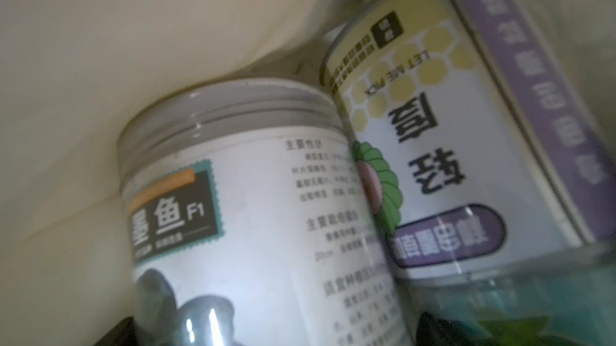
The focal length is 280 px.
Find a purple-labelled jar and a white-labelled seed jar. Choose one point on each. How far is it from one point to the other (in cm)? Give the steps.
Purple-labelled jar: at (455, 135), depth ≈ 8.0 cm
White-labelled seed jar: at (257, 245), depth ≈ 7.2 cm
Offset in the image plane ≈ 6.1 cm
Depth offset = 8.0 − 7.2 = 0.8 cm
Distance = √(offset in the image plane² + depth offset²) = √(6.1² + 0.8²) = 6.2 cm
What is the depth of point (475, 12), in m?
0.082
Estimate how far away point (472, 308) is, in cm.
7.8
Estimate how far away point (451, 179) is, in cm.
8.0
